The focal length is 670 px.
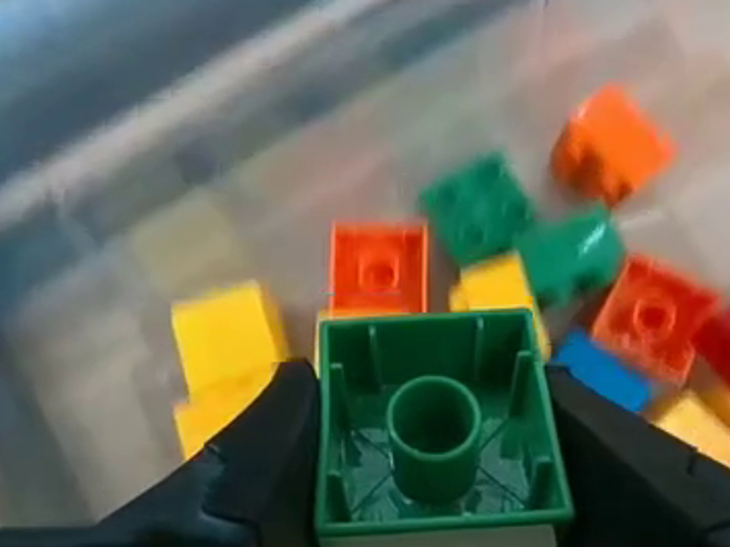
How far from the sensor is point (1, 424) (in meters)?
0.243

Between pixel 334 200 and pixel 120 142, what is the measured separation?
0.292 ft

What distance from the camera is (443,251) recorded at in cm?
24.0

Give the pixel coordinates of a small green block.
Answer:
(434, 441)

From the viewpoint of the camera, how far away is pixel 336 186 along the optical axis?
25.4cm

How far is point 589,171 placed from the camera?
0.225 metres

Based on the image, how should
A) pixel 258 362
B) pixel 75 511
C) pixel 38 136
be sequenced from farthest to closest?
pixel 38 136 → pixel 75 511 → pixel 258 362

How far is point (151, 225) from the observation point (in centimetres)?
25.9

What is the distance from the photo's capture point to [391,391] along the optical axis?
0.100 meters

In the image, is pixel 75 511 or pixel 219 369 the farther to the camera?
pixel 75 511

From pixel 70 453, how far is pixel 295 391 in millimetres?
191

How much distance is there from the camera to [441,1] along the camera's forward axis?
0.855ft

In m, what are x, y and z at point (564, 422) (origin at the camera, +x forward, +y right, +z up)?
(0.086, 0.026, -0.019)

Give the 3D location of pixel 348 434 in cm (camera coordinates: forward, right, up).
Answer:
(9.6, -0.2, -2.3)

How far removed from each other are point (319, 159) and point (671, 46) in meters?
0.141

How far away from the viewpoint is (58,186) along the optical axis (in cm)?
26.2

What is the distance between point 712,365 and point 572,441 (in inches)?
5.76

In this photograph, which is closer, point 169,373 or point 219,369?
point 219,369
